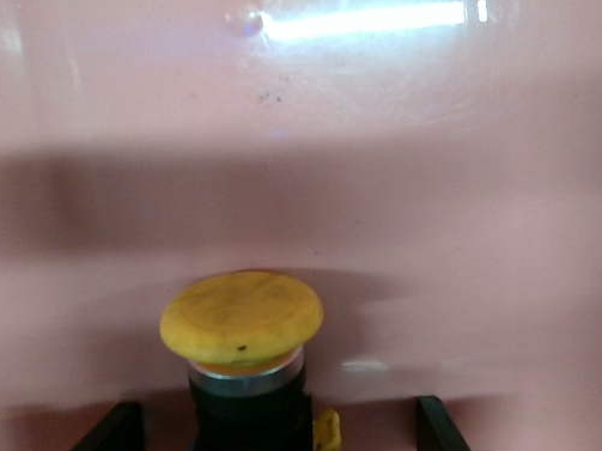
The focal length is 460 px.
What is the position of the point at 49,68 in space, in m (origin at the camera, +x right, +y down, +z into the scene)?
(-0.063, -0.039, 0.117)

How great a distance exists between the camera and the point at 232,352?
101mm

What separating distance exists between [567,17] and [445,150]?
4.3cm

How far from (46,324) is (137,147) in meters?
0.06

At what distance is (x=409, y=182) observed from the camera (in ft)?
0.40

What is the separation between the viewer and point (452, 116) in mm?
119

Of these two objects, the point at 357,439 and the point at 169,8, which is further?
the point at 357,439

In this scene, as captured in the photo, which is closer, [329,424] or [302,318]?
[302,318]

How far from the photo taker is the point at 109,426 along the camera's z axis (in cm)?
13.1

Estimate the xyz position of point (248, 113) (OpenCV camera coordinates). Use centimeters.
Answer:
(-1.3, -2.9, 11.9)

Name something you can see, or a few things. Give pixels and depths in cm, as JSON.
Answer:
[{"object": "button", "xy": [244, 394], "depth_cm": 10.6}]

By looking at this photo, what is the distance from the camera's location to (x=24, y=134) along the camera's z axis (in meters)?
0.12

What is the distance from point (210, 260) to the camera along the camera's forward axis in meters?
0.13

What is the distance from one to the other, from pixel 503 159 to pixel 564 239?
2.9cm

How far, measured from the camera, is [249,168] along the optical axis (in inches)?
4.82

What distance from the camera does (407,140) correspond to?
0.12m

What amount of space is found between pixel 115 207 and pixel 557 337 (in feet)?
0.43
